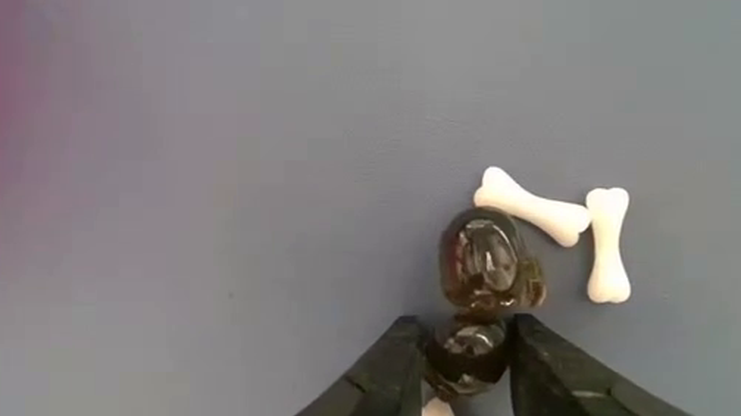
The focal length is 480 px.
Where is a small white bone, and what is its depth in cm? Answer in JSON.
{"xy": [560, 216], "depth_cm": 9.9}
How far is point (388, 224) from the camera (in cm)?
10.4
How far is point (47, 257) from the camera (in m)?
0.105
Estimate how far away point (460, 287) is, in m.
0.092
